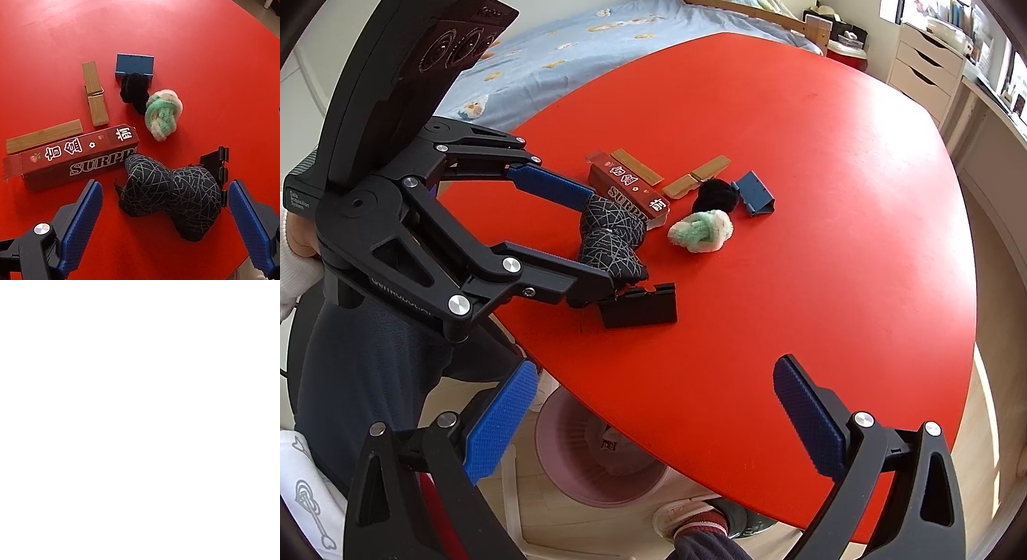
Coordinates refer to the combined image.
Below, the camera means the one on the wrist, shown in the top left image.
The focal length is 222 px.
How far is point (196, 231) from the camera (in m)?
0.12
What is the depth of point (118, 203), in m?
0.14
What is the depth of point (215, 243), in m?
0.13
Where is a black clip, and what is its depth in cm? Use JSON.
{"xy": [217, 162], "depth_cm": 14.1}
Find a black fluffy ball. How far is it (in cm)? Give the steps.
Location: (134, 91)
Endpoints: (131, 104), (138, 73)
Size in pixels = √((138 − 131)² + (104 − 73)²) = 32 px
Actual size ≈ 2.4 cm
Distance = focal length × actual size ÷ size in pixels = 222 × 2.4 ÷ 32 = 16.6 cm
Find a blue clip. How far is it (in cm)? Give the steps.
Location: (134, 62)
Endpoints: (115, 66), (153, 68)
Size in pixels = √((153 − 115)² + (68 − 66)²) = 38 px
Actual size ≈ 3.2 cm
Distance = focal length × actual size ÷ size in pixels = 222 × 3.2 ÷ 38 = 18.7 cm
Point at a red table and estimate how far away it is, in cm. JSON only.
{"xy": [54, 10], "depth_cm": 21.9}
